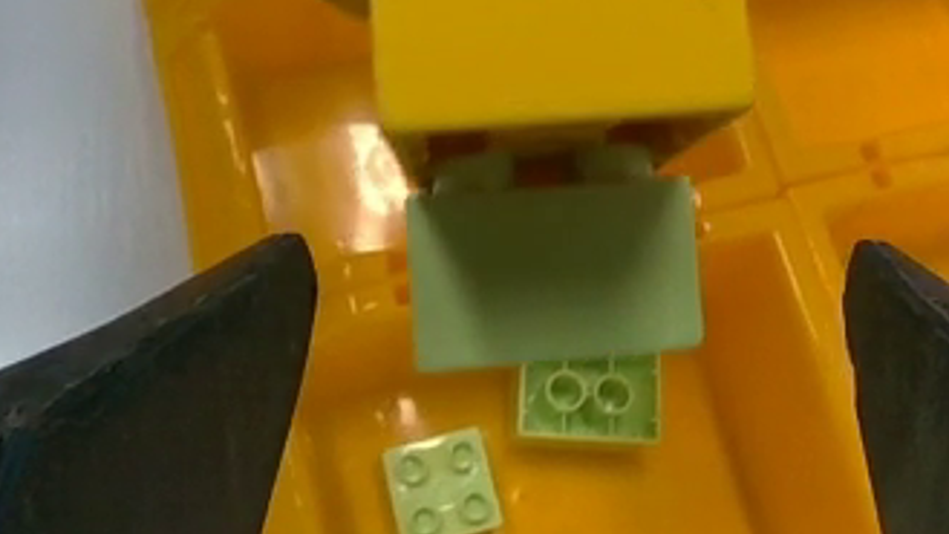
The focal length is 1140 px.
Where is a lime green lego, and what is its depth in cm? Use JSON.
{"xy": [439, 483], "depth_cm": 34.9}
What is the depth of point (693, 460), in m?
0.39
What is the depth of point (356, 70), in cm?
42.3
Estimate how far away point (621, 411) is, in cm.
36.9
